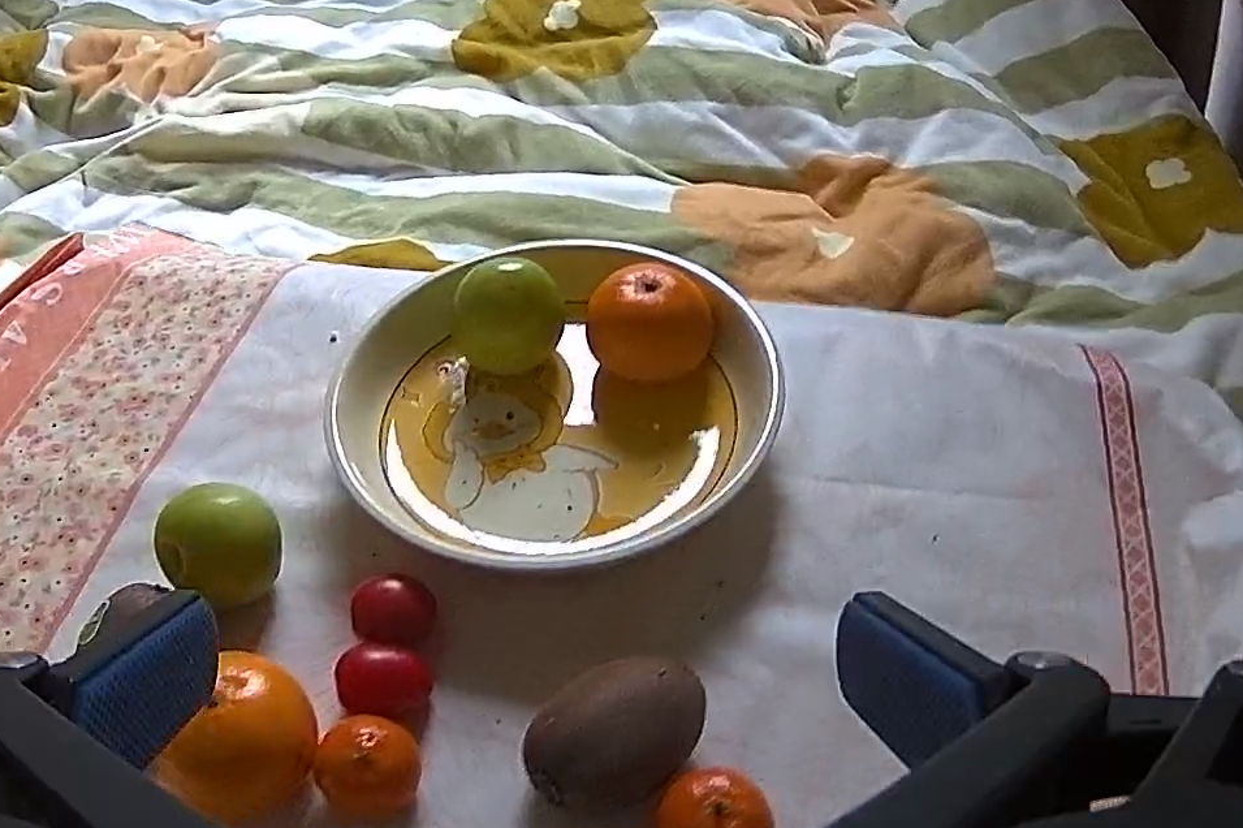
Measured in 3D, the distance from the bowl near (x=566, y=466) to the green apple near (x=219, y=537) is 152 mm.
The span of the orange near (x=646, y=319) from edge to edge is 58 mm.
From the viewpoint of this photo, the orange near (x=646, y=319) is 427 mm away.
